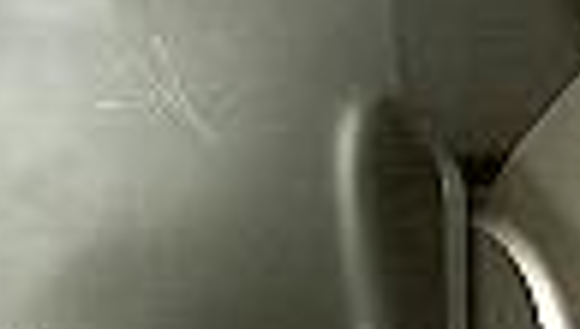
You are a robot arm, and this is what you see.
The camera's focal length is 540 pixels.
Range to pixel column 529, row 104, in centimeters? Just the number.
32.8
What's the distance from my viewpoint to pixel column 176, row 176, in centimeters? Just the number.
23.9
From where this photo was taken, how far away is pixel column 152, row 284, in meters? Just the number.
0.230
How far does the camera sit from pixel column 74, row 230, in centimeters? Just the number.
22.5
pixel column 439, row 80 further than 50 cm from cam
no
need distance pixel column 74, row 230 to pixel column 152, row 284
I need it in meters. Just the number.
0.037
